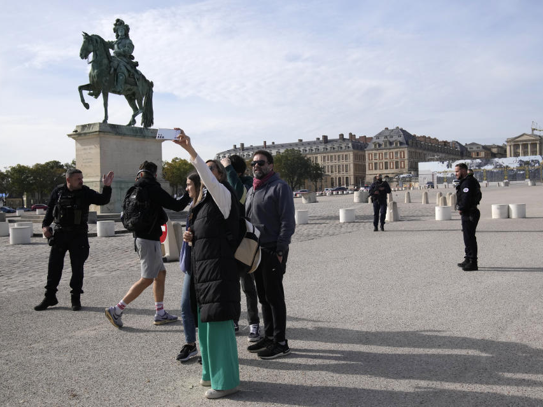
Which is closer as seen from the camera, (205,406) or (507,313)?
(205,406)

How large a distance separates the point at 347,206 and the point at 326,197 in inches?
1131

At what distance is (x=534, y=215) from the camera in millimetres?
19947

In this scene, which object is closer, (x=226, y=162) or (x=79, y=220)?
(x=226, y=162)

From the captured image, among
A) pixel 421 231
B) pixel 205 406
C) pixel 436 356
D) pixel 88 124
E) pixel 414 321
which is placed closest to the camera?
pixel 205 406

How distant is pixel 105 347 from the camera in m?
4.96

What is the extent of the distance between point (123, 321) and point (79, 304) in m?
1.02

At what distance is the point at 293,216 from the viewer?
455cm

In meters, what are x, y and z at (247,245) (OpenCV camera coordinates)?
(-0.19, 0.33, 3.95)

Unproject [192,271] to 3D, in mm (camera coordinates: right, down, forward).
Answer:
(-609, 524, 3963)

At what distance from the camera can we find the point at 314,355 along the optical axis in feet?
14.9

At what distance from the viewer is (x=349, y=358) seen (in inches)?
174

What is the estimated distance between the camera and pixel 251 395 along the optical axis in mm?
3717

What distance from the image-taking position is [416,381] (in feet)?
12.6

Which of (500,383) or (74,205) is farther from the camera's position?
(74,205)

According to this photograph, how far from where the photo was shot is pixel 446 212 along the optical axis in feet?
63.6

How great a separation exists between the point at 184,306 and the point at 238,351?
2.66 feet

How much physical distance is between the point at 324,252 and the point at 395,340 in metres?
6.47

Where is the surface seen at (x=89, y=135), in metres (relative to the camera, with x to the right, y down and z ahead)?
(-8.11, -3.05, 22.97)

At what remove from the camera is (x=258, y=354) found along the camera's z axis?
4581mm

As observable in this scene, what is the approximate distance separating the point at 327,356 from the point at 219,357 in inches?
46.9

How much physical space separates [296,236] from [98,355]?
11.1 metres

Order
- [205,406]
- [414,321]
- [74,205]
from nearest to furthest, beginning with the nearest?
1. [205,406]
2. [414,321]
3. [74,205]
